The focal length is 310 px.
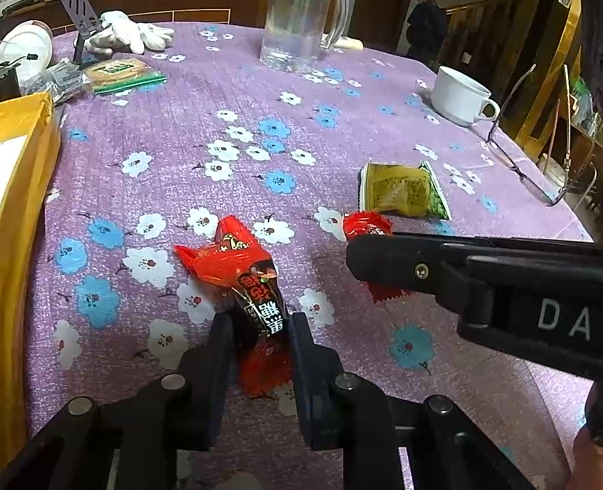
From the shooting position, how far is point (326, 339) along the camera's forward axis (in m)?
0.141

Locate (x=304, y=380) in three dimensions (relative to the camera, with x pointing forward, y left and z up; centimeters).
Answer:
(8.3, -0.2, -3.8)

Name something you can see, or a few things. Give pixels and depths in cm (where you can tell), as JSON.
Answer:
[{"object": "white cup", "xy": [460, 93], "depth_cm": 35.5}, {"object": "yellow box", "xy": [5, 233], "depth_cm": 8.8}, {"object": "dark red candy", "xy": [259, 309], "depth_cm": 11.9}, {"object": "green pea bag", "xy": [403, 190], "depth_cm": 20.6}, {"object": "glass jug", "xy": [299, 17]}]

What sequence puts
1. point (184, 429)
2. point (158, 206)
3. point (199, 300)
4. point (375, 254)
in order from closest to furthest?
point (184, 429)
point (375, 254)
point (199, 300)
point (158, 206)

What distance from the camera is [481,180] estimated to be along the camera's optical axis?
292 mm

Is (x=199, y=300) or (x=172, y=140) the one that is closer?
(x=199, y=300)

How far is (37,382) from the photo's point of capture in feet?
0.283

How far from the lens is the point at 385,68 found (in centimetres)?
47.1

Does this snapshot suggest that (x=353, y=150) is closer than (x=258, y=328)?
No

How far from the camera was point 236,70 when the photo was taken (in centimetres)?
33.0

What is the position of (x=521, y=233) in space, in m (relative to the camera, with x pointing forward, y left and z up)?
(0.247, -0.215, 0.010)

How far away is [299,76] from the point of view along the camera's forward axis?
1.198 ft

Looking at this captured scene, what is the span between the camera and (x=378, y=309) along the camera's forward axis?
0.158 metres

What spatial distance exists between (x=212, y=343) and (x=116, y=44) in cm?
44.7

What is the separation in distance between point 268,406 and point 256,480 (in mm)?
32

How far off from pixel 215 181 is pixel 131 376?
0.420 ft

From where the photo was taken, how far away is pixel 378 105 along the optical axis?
0.348 m

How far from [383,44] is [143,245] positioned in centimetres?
496.3
